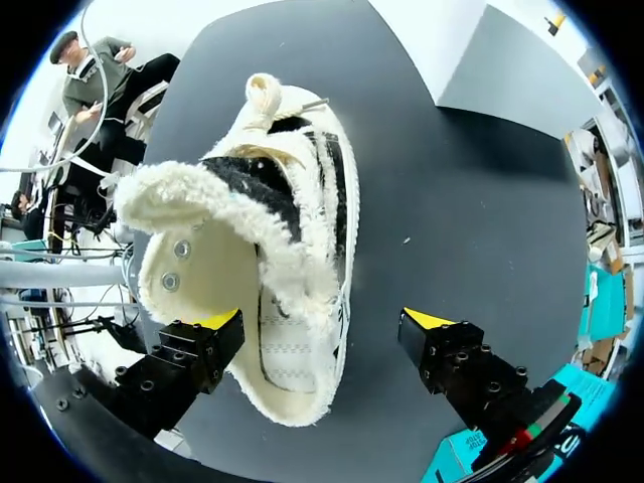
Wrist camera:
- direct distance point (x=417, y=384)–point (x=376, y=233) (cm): 14.7
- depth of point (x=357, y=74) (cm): 18.0
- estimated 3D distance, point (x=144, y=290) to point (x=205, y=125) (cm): 20.0
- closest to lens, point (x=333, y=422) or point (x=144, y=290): point (x=144, y=290)
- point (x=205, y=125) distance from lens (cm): 19.1
